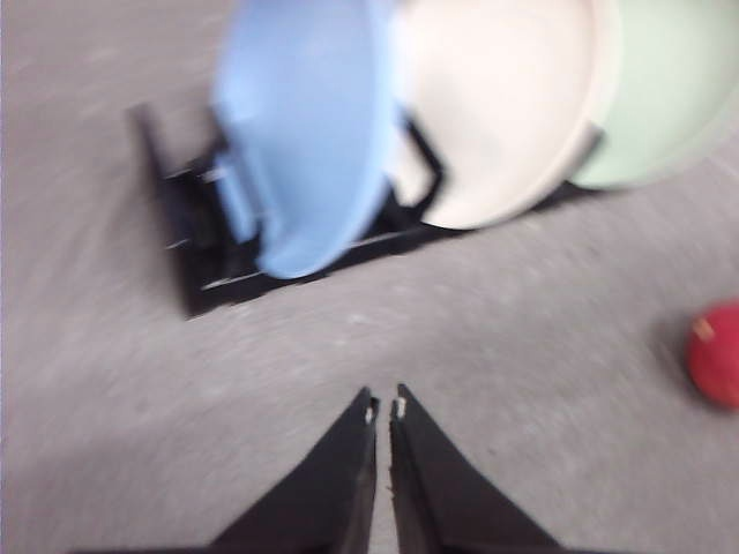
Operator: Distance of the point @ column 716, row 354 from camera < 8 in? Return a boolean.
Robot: false
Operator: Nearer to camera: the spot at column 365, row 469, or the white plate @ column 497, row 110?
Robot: The spot at column 365, row 469 is nearer the lens.
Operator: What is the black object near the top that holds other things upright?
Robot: A dish rack
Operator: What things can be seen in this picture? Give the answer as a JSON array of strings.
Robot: ["blue plate", "cream plate", "pale green plate", "black dish rack", "round red object", "gripper fingers"]
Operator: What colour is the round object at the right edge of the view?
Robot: The round object at the right edge is red.
